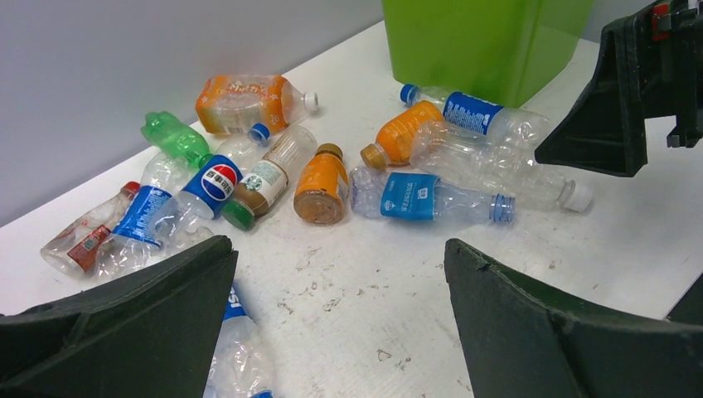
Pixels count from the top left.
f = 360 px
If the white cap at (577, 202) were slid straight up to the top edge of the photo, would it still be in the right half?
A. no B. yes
B
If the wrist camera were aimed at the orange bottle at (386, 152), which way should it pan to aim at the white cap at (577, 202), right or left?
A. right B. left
A
